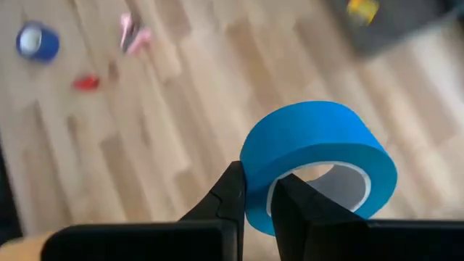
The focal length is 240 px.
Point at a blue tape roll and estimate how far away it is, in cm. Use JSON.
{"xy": [38, 39], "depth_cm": 40.5}
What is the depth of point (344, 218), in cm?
5.9
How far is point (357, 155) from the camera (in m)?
0.09
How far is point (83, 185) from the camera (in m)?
0.38
